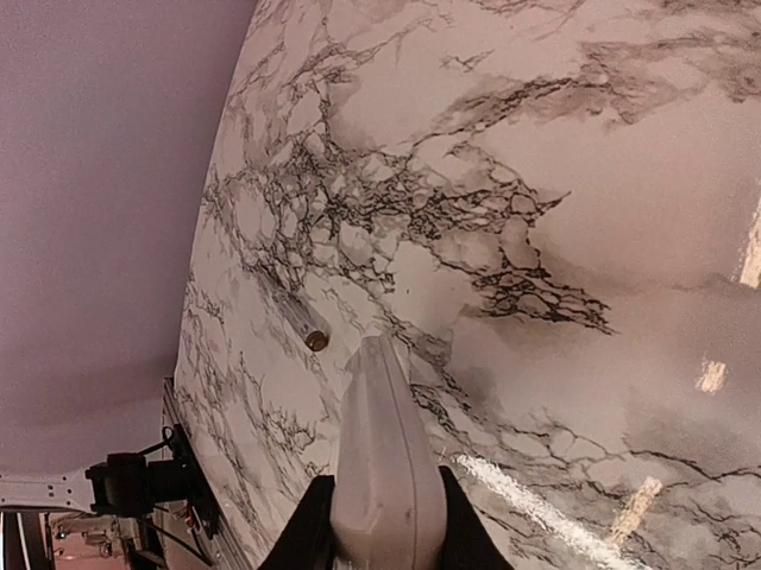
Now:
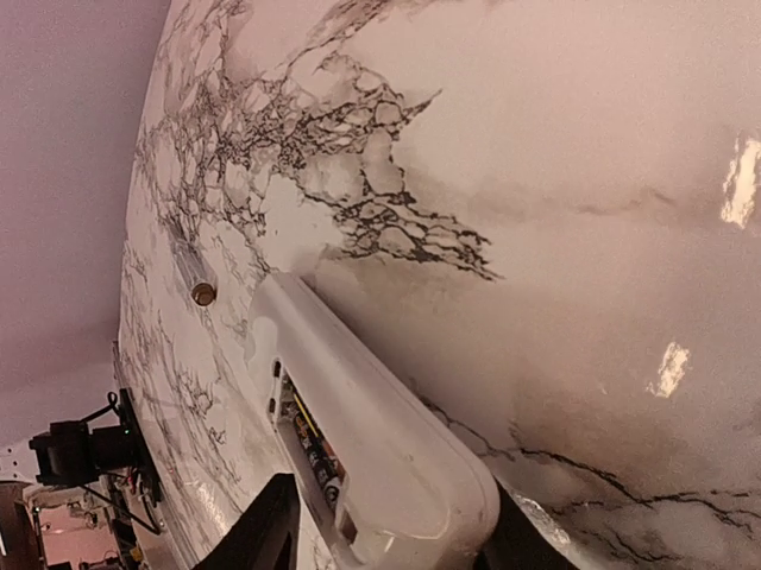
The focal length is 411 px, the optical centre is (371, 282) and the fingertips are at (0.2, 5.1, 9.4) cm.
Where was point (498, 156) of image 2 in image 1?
[616, 247]
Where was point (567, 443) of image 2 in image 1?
[663, 443]
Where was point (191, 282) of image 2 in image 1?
[303, 329]
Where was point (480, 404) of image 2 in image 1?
[600, 422]
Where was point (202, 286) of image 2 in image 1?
[317, 334]
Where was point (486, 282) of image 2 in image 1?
[607, 335]
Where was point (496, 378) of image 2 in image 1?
[612, 402]
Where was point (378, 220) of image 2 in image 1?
[517, 288]
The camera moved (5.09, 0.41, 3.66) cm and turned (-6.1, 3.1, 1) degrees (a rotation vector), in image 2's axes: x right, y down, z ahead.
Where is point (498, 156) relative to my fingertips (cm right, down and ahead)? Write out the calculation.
In image 1: (616, 247)
Lens distortion: too large to triangulate
Depth by eye ≈ 10.1 cm
Right of the camera ≈ 3.4 cm
Down from the camera ≈ -3.3 cm
Offset = (right, down, depth) − fingertips = (3.4, -3.3, 10.1) − (0.2, 5.1, 9.4) = (3.2, -8.4, 0.7) cm
Would closing now pinch that exact spot? no
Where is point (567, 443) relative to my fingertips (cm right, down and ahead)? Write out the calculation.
In image 1: (663, 443)
Lens distortion: too large to triangulate
Depth by eye ≈ 8.7 cm
Right of the camera ≈ 4.8 cm
Down from the camera ≈ 3.9 cm
Offset = (right, down, depth) − fingertips = (4.8, 3.9, 8.7) − (0.2, 5.1, 9.4) = (4.6, -1.2, -0.7) cm
Would closing now pinch that exact spot? maybe
